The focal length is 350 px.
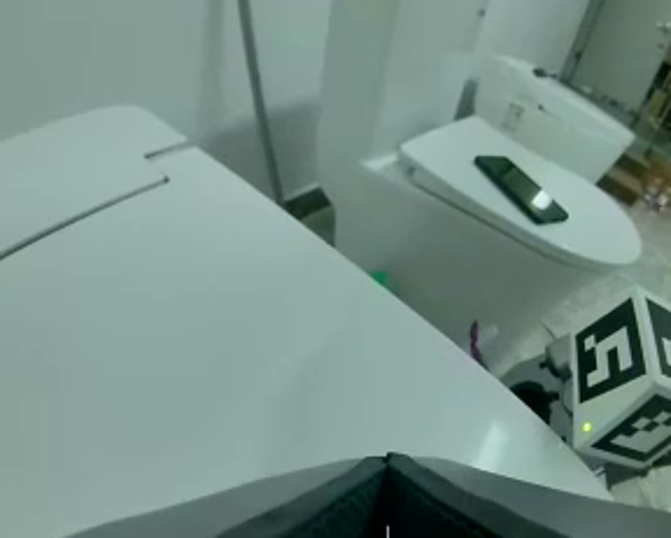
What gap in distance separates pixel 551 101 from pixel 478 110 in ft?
1.055

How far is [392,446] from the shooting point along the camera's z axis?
173mm

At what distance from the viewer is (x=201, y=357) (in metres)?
0.191

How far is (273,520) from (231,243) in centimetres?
21.1

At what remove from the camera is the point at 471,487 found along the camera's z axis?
79 mm

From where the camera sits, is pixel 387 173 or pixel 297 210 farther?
pixel 297 210

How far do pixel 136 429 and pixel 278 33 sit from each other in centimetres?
81.4

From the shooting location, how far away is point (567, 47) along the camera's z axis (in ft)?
8.824

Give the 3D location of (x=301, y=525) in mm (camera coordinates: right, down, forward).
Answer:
(-8, 55, 66)

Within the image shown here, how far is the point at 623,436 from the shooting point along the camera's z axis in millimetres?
140

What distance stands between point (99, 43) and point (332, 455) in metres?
0.687

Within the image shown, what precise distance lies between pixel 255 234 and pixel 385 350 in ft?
0.428

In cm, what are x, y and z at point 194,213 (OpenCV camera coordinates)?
(-11.1, -4.4, 27.0)

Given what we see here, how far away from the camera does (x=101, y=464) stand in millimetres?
141

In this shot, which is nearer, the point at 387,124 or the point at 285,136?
the point at 387,124

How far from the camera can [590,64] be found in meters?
3.320

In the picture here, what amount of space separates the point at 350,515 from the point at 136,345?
159 mm

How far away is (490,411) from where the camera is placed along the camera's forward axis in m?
0.191

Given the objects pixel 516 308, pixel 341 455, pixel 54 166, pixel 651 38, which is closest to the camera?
pixel 341 455

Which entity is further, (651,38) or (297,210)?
(651,38)

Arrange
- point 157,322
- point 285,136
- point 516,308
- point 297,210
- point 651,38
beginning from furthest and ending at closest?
1. point 651,38
2. point 297,210
3. point 285,136
4. point 516,308
5. point 157,322

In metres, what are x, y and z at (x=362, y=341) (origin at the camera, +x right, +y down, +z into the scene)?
(0.016, 0.045, 0.215)

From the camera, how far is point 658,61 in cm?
282.6
